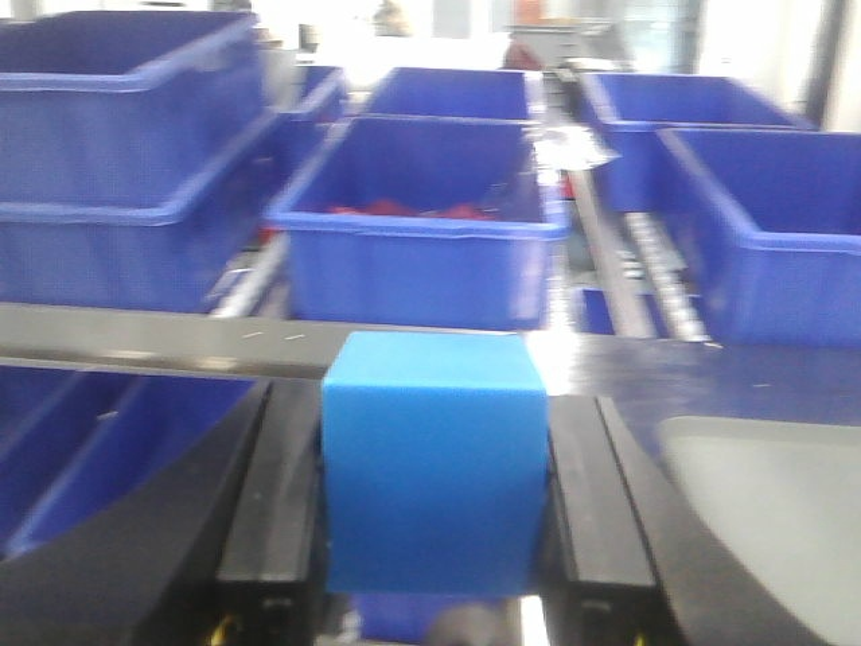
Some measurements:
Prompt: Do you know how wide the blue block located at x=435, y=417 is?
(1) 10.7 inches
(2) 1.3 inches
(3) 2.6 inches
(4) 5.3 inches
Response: 2

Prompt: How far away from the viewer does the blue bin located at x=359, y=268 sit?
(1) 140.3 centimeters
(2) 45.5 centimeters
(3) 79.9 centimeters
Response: 3

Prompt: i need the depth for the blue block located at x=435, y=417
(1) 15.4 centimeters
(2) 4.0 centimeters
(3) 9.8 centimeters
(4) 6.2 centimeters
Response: 3

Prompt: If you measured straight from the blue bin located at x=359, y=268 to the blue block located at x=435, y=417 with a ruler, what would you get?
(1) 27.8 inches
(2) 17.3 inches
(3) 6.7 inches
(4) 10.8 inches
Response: 1

